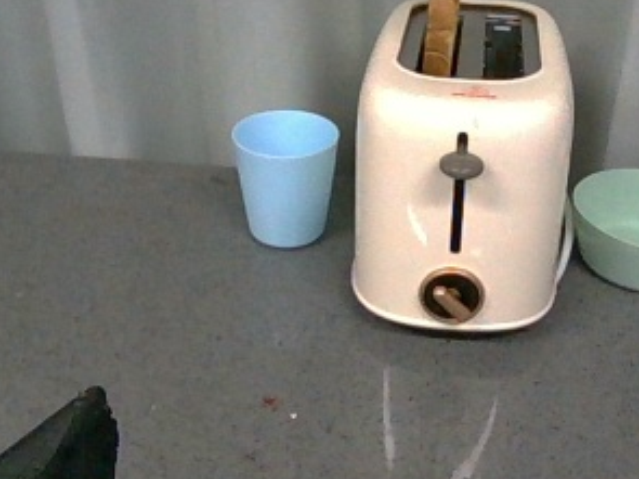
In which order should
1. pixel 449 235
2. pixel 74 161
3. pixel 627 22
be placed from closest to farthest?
pixel 449 235
pixel 627 22
pixel 74 161

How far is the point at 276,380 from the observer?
0.52 metres

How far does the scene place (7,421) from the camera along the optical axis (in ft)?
1.63

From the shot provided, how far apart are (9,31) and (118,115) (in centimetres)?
11.6

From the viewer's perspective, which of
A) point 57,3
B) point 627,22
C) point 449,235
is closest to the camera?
point 449,235

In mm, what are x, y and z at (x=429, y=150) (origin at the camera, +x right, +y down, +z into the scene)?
(61, -49, 474)

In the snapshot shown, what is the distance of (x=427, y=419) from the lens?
491 mm

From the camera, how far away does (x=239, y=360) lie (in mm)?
540

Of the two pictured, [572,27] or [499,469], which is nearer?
[499,469]

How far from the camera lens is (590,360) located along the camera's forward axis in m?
0.53

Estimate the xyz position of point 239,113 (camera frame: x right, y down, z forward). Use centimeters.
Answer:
(-6.6, -10.5, 73.3)

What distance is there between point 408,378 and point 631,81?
1.032 ft

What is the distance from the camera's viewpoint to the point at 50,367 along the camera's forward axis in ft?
1.76

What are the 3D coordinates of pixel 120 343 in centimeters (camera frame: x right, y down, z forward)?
(-12.4, 6.5, 55.5)

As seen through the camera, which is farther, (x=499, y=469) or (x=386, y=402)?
(x=386, y=402)

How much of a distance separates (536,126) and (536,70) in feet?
0.20

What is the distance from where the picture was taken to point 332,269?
0.62m

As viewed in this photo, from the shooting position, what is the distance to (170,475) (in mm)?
458

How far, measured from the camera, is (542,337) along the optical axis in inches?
21.81

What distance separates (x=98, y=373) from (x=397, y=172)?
0.709 feet

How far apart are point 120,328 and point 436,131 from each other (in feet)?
0.80

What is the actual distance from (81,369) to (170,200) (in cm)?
21.6

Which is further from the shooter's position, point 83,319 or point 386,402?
point 83,319
